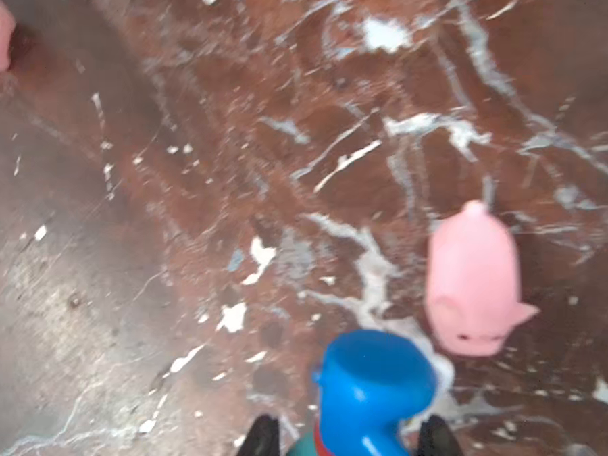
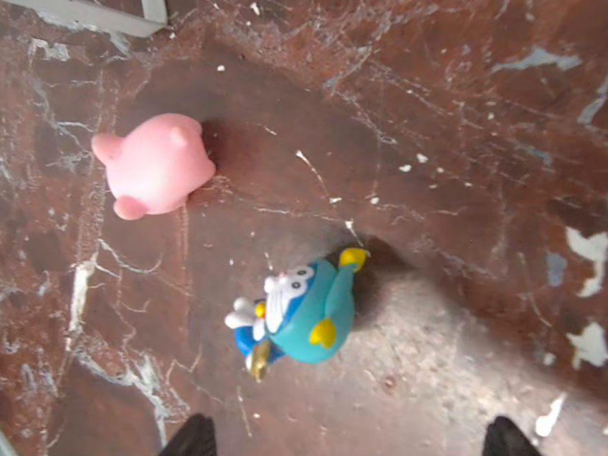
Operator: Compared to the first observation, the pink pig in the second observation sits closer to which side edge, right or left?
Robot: left
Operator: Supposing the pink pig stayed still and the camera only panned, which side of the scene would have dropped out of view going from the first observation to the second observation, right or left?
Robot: left
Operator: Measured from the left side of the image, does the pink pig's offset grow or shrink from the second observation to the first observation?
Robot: grow
